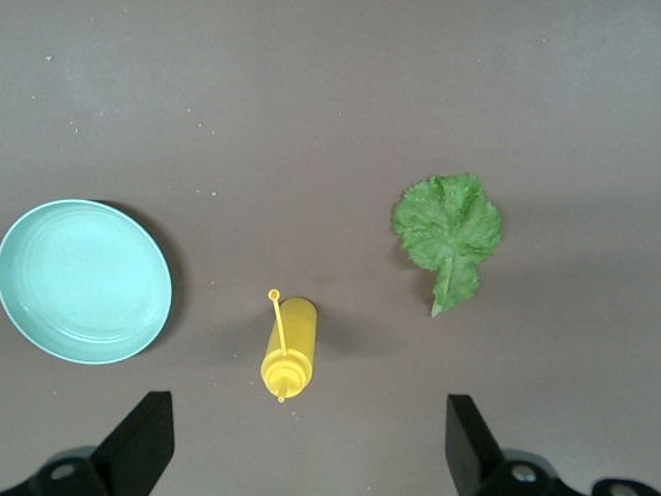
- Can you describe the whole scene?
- The camera looks down at a grey-brown surface dotted with small white specks. A light turquoise plate is on the left, a yellow squeeze bottle lies near the middle, and a crinkled green leaf is on the right. Two black gripper fingers reach in from the bottom corners.
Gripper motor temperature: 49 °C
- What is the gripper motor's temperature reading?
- 49 °C
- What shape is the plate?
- The plate is round.
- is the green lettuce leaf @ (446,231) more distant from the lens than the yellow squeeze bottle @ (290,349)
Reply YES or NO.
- YES
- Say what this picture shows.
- A turquoise plate, a yellow squeeze bottle and a green leaf lie spread out on a plain grey-brown surface, with dark gripper fingers at the bottom edge.
